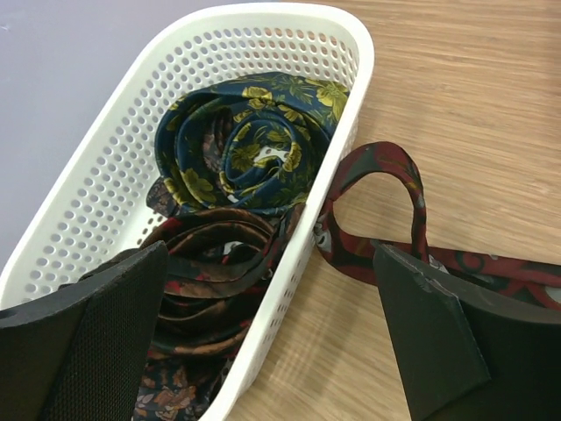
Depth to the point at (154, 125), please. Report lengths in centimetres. 36.1 centimetres
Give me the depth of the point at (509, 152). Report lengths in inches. 10.5 inches
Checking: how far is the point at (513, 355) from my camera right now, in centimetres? 6.2 centimetres
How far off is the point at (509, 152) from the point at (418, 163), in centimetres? 6.7 centimetres
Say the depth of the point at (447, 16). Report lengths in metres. 0.340 metres
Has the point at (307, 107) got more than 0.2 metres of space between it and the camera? yes
